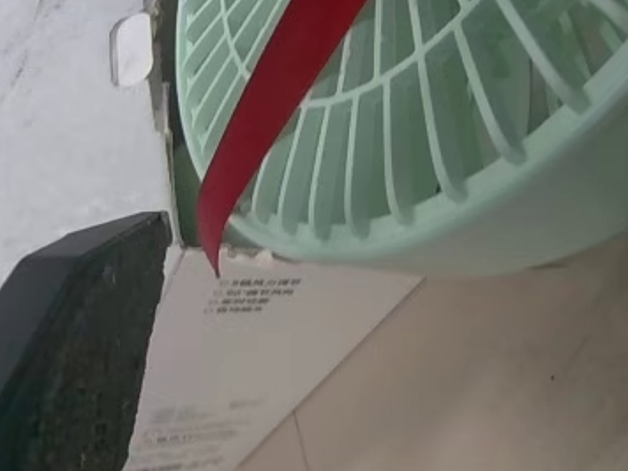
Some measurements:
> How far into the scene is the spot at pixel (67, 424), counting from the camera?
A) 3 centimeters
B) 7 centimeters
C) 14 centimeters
B
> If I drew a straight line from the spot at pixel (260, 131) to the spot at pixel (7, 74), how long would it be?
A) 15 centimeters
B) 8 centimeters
A
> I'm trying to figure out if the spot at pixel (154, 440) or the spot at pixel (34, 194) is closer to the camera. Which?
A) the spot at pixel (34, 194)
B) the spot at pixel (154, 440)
A
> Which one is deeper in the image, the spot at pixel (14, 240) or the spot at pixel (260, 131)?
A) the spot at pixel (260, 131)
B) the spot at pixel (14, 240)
B
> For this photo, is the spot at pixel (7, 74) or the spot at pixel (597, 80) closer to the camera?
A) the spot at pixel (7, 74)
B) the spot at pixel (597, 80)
B
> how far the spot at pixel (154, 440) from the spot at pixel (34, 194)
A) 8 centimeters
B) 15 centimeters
B
